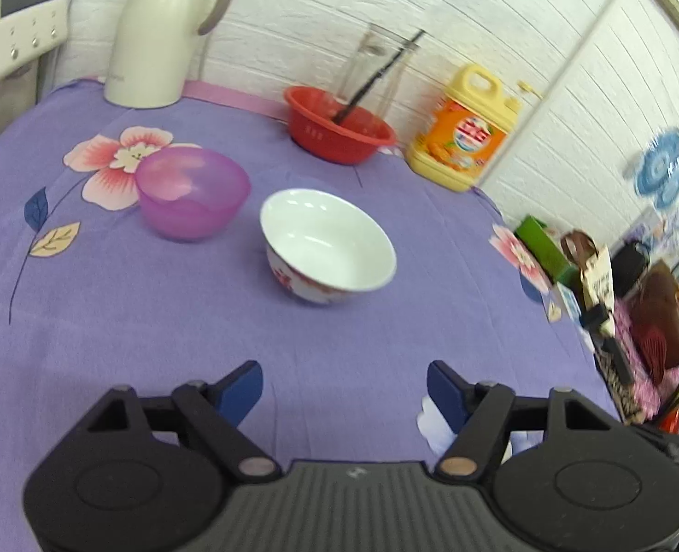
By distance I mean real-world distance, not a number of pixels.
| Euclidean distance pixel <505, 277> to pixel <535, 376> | 17.0 centimetres |
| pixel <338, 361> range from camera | 25.1 centimetres |
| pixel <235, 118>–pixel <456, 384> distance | 48.6 centimetres |
